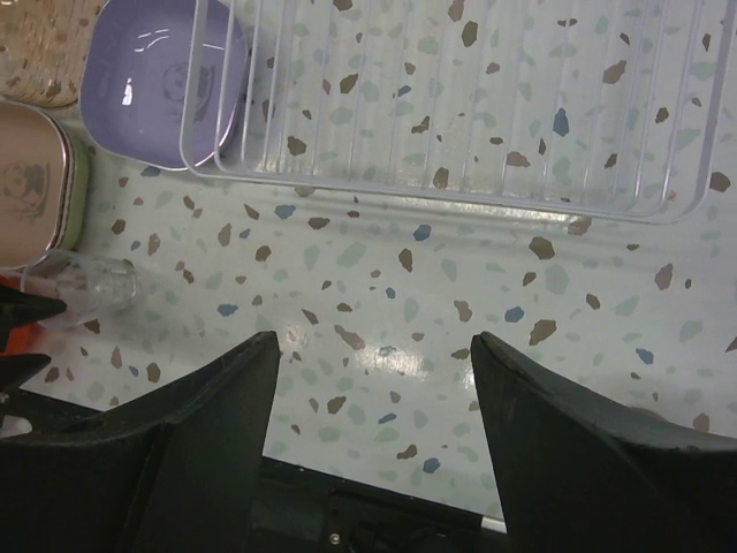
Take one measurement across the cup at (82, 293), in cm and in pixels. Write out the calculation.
True size ≈ 6.5 cm
Opposite edges: (68, 252), (91, 319)
Size in pixels = sqrt((91 - 68)^2 + (319 - 252)^2) = 71 px
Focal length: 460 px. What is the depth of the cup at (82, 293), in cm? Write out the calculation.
Depth = focal length * true size / size in pixels = 460 * 6.5 / 71 = 42.1 cm
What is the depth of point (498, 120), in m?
0.365
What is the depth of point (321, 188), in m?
0.389
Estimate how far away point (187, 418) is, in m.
0.079
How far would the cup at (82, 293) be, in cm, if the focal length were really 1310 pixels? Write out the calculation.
Depth = focal length * true size / size in pixels = 1310 * 6.5 / 71 = 119.9 cm
